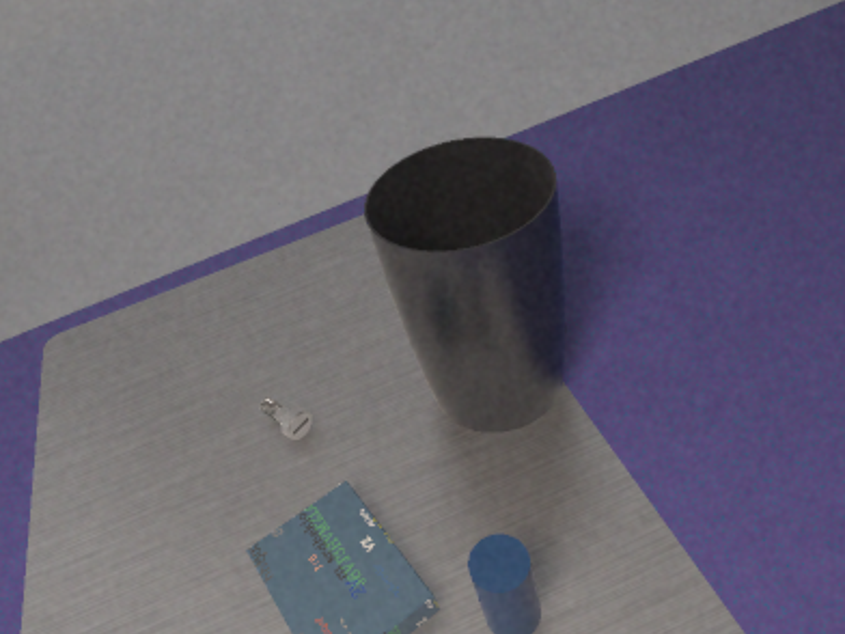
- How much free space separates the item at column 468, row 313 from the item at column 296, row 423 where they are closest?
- 7.4cm
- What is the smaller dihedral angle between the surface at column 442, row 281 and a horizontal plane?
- 90 deg
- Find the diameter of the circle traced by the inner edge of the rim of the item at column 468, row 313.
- 9.0cm
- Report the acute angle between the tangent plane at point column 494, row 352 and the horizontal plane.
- 87 deg
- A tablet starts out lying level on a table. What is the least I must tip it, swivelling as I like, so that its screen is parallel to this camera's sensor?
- 47 deg
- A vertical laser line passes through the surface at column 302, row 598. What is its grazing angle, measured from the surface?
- 90 deg
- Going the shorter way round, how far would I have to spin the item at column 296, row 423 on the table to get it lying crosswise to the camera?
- 39 deg
